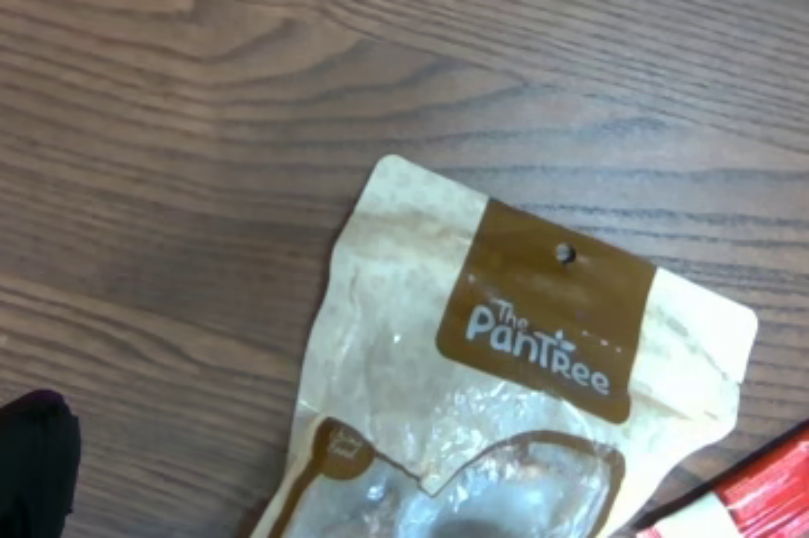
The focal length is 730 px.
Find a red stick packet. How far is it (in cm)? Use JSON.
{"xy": [772, 498], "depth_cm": 26.6}
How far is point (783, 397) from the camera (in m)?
0.279
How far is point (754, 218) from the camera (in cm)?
28.4
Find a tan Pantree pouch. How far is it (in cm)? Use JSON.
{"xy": [523, 373], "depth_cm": 24.5}
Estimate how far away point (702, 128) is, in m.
0.286
